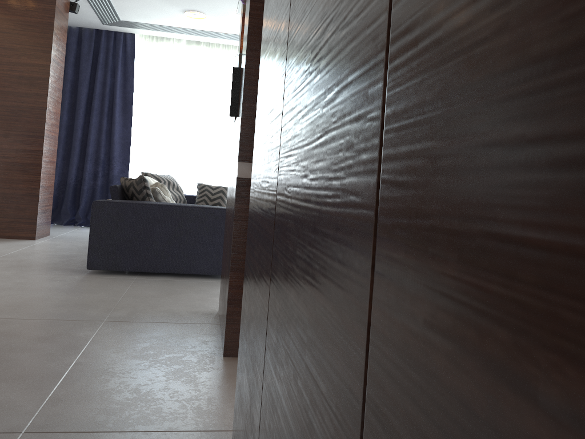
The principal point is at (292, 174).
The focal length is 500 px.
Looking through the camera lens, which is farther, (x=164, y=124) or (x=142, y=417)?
(x=164, y=124)

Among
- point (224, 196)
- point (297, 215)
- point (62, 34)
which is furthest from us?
point (224, 196)

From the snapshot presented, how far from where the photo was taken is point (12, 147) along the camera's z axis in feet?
15.9

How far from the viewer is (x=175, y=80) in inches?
268

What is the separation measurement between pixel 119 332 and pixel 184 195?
403 cm

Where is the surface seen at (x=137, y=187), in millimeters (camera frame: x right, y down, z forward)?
(-1104, 91, 3605)

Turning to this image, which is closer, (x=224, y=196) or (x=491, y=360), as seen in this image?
(x=491, y=360)

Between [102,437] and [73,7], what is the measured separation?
204 inches

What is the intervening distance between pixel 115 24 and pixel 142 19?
0.49 meters

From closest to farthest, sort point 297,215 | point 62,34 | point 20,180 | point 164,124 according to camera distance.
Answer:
point 297,215, point 20,180, point 62,34, point 164,124

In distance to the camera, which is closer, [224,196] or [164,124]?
[224,196]

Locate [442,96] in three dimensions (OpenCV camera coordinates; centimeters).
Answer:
(8, -4, 26)

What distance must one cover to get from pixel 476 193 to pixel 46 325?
2381 millimetres

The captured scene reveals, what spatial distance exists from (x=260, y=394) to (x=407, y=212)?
668mm

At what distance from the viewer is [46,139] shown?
4.97 metres

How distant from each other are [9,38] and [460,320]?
18.3 ft

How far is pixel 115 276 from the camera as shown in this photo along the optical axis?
339 centimetres

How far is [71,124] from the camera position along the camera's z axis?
6.53 metres

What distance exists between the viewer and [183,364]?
1847mm

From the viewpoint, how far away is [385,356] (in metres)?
0.31

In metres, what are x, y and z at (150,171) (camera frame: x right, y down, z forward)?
(-1.89, -0.04, 6.71)

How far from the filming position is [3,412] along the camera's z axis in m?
1.39

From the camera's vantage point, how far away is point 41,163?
489 cm
